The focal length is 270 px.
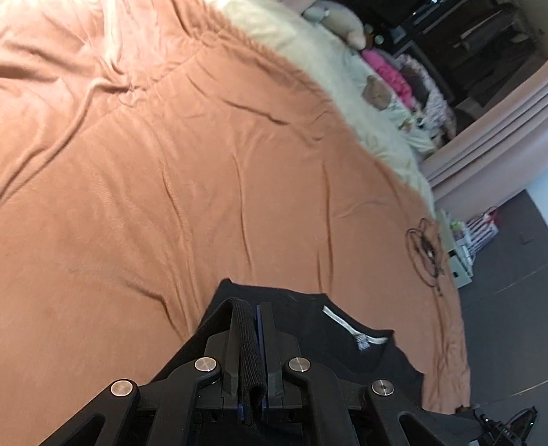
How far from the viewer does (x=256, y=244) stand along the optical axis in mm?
347

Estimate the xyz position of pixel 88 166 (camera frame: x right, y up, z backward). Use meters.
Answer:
(-0.202, 0.066, -0.243)

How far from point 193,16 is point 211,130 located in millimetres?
396

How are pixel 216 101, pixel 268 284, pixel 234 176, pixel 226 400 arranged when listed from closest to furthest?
pixel 226 400 → pixel 268 284 → pixel 234 176 → pixel 216 101

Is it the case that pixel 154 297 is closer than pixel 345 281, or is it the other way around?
pixel 154 297

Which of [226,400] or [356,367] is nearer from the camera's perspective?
[226,400]

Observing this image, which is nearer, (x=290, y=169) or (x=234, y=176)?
(x=234, y=176)

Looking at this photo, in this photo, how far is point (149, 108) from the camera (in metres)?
0.354

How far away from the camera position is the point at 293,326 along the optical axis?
0.307 meters

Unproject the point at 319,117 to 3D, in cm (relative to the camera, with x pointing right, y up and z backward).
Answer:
(12.8, 28.7, -69.5)

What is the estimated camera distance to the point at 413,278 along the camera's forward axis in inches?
25.24

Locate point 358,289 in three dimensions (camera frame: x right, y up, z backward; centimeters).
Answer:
(14.8, -11.2, -44.2)

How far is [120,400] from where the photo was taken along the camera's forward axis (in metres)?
0.052

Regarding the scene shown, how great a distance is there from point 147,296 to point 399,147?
3.495 feet

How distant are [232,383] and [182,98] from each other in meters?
0.461

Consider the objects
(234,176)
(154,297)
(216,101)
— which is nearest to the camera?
(154,297)

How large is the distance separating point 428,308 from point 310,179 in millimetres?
486

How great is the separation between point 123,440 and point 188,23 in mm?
748

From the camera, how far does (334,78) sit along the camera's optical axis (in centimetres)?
80.5

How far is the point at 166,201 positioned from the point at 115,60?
0.975ft

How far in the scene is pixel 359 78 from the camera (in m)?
1.253

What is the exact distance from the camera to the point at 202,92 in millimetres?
463

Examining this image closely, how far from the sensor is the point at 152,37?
0.437m
